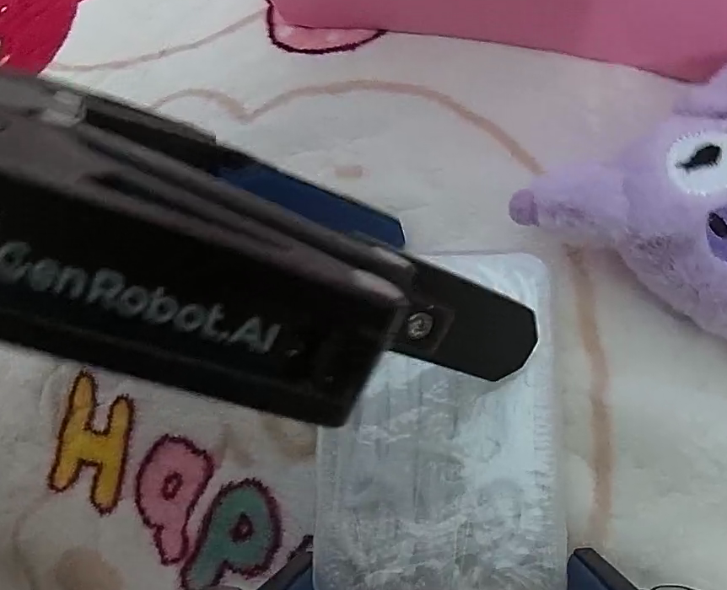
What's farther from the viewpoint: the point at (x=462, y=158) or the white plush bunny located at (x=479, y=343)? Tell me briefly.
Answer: No white plush bunny in view, so I can't say.
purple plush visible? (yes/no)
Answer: yes
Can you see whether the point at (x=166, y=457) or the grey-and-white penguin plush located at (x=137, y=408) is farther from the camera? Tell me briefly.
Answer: I can't spot any grey-and-white penguin plush.
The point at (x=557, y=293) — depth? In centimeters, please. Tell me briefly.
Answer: Roughly 16.9 cm from the viewpoint.
